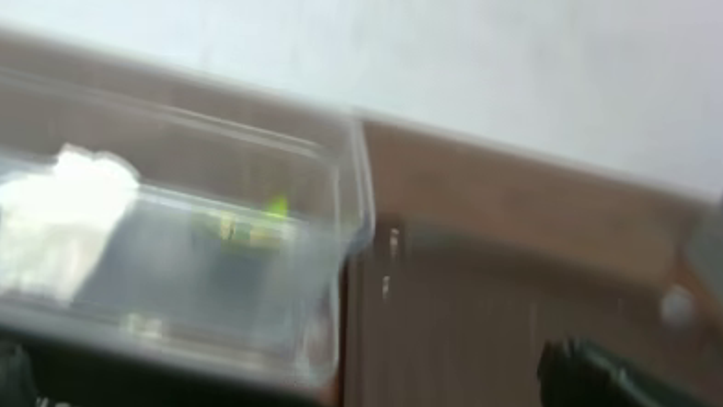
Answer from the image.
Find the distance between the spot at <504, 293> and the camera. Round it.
Somewhere near 46 cm.

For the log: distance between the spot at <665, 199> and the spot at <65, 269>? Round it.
That's roughly 63 cm.

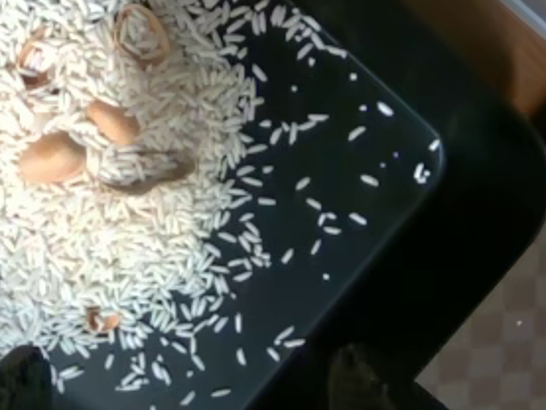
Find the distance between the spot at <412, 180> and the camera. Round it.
Somewhere near 22 cm.

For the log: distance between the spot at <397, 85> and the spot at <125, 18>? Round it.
That's roughly 9 cm.

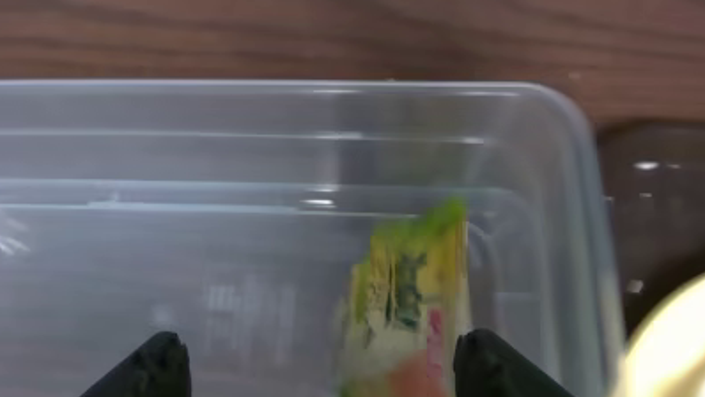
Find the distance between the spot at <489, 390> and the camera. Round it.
Somewhere near 8 cm.

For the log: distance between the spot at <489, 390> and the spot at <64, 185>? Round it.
That's roughly 27 cm.

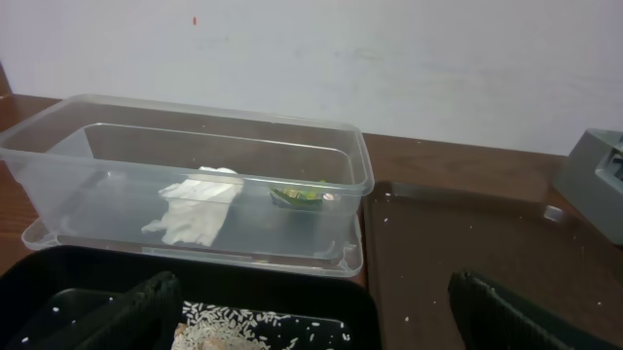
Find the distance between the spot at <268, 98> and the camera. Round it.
Somewhere near 60 cm.

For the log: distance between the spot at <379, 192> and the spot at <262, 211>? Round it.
That's roughly 20 cm.

